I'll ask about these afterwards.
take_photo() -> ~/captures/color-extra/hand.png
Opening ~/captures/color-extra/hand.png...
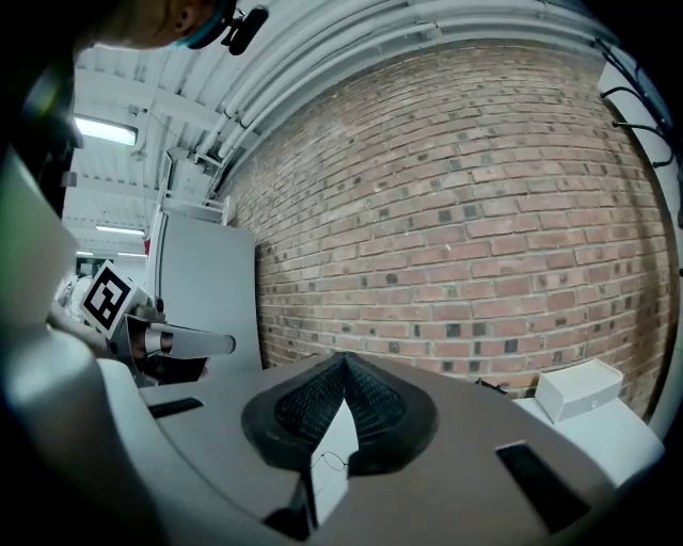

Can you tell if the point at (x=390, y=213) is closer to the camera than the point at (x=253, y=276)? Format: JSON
{"value": true}
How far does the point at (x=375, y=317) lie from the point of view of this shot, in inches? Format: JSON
{"value_in": 21.9}
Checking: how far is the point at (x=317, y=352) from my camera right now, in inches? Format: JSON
{"value_in": 27.3}
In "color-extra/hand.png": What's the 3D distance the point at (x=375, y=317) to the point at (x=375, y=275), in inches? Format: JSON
{"value_in": 5.8}
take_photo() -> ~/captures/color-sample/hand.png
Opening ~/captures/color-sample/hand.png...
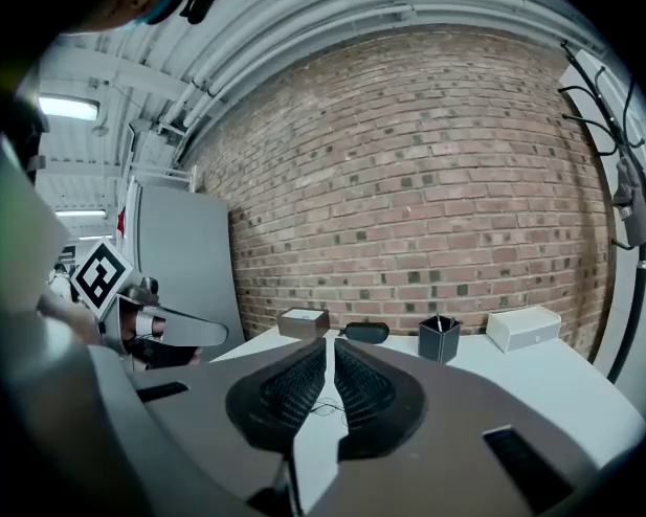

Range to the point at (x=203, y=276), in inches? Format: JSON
{"value_in": 28.5}
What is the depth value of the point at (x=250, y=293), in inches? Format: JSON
{"value_in": 36.6}
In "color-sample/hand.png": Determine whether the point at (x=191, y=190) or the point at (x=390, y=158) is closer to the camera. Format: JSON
{"value": "point at (x=390, y=158)"}
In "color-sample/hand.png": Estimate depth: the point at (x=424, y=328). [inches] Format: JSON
{"value_in": 14.8}
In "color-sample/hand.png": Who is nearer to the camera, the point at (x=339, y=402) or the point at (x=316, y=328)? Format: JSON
{"value": "point at (x=339, y=402)"}
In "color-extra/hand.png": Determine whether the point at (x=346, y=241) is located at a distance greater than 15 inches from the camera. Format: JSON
{"value": true}
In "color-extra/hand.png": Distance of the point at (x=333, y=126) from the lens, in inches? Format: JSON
{"value_in": 27.7}
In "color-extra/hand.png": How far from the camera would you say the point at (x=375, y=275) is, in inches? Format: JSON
{"value_in": 22.2}
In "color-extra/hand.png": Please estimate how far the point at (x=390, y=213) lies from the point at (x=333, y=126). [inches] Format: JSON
{"value_in": 26.0}
